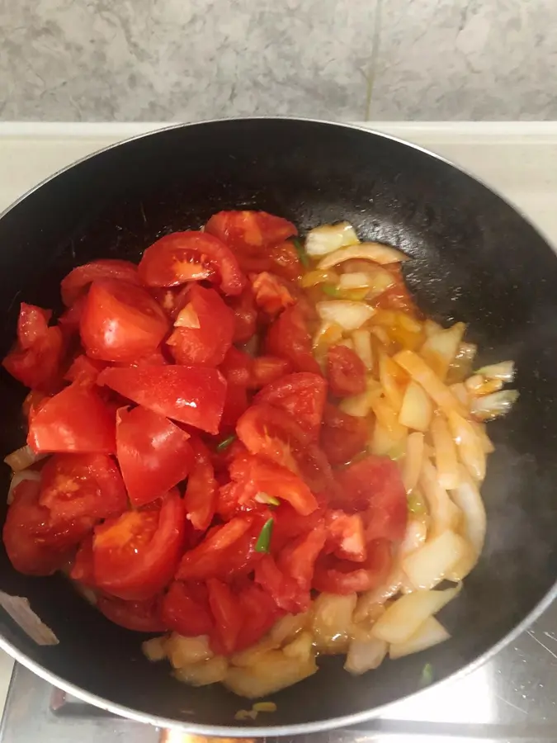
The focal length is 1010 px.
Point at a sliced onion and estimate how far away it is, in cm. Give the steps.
Pixel: (365, 254)
Opposite edges: (319, 261), (406, 255)
Size in the image = √((406 - 319)² + (261 - 255)²) = 87 px
Actual size ≈ 4.6 cm
Distance = focal length · actual size / size in the image = 1010 · 4.6 / 87 = 53.4 cm
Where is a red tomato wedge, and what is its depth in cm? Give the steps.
Pixel: (174, 391)
Opposite edges: (100, 375), (224, 404)
Size in the image = √((224 - 100)² + (404 - 375)²) = 127 px
Actual size ≈ 5.7 cm
Distance = focal length · actual size / size in the image = 1010 · 5.7 / 127 = 45.3 cm
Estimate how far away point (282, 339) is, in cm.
50.2
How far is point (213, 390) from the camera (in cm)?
45.3
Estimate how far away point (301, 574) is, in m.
0.440
